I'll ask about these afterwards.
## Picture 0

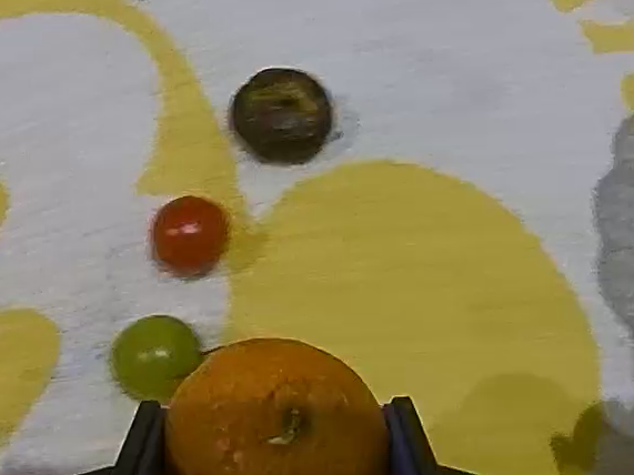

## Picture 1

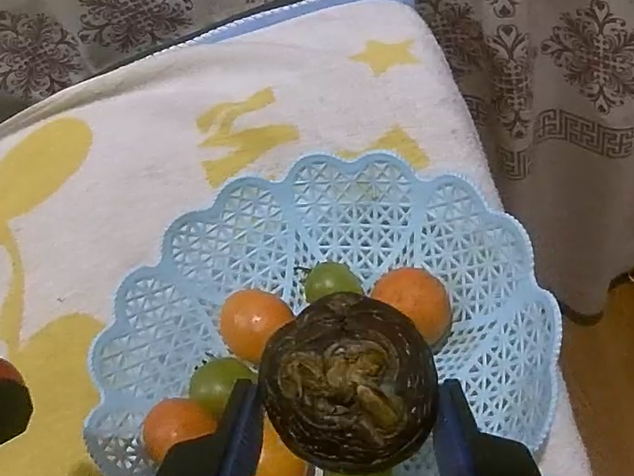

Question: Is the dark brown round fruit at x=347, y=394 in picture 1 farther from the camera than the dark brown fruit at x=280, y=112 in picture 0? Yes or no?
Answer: No.

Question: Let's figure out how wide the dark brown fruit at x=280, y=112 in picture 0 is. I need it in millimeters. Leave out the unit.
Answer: 39

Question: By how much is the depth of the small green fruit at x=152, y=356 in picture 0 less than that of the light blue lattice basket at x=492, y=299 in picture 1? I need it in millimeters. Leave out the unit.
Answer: 32

